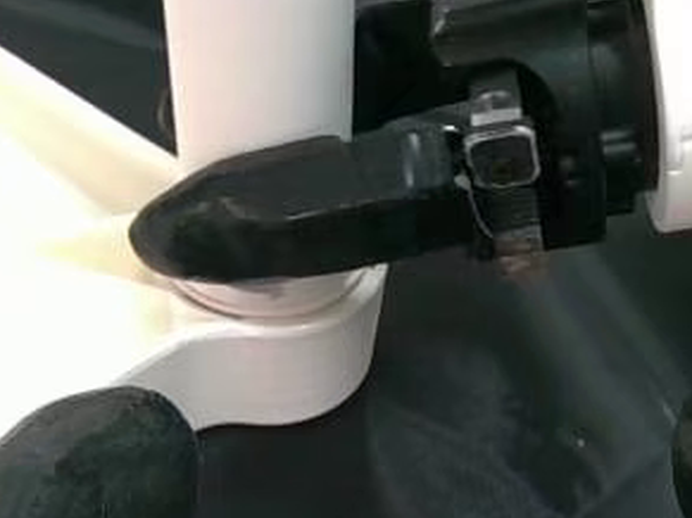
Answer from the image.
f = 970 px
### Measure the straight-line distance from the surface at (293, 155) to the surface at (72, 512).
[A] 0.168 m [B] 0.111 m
[B]

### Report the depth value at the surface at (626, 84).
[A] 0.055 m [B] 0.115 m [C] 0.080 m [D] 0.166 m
[D]

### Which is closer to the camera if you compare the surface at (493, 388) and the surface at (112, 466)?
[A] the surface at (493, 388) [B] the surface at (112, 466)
[B]

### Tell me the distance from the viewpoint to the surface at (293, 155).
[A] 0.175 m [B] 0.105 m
[A]

